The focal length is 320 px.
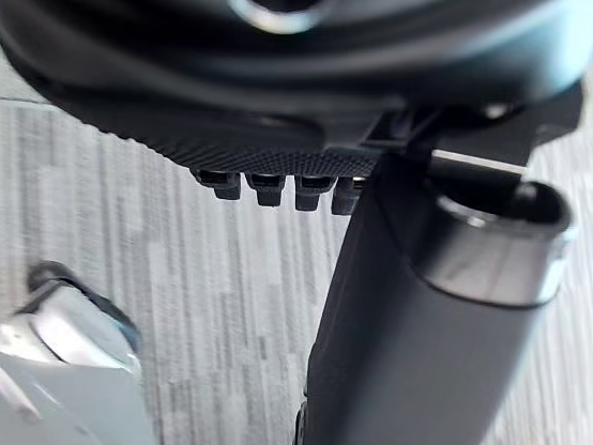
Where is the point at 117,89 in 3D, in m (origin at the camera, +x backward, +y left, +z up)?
(-0.048, 0.026, 0.019)

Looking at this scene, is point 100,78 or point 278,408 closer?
point 100,78

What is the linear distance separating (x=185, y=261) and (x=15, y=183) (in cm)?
27.2

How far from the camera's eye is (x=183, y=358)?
1.778 feet

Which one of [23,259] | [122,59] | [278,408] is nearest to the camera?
[122,59]

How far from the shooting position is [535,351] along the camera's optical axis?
1.052m

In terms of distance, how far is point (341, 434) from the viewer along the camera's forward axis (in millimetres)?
58

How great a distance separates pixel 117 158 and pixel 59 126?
9.2cm

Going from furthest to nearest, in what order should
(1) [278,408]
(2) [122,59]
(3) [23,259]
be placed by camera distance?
(1) [278,408] → (3) [23,259] → (2) [122,59]

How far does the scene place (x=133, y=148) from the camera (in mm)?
556

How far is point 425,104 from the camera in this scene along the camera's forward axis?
0.050 metres

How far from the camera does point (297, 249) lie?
2.223ft

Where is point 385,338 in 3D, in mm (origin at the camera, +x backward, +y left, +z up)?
(-51, -15, -19)

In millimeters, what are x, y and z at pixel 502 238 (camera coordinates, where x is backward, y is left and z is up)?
(-44, -28, -2)

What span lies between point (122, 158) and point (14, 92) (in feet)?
0.566

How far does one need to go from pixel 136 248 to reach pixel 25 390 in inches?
15.13

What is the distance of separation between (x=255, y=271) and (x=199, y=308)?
127 mm

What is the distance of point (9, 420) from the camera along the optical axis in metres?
0.149

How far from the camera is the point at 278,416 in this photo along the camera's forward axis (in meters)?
0.605

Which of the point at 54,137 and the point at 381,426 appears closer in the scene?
the point at 381,426

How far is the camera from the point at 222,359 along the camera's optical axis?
1.874 ft

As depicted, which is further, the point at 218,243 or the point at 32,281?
the point at 218,243

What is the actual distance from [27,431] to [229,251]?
18.12 inches
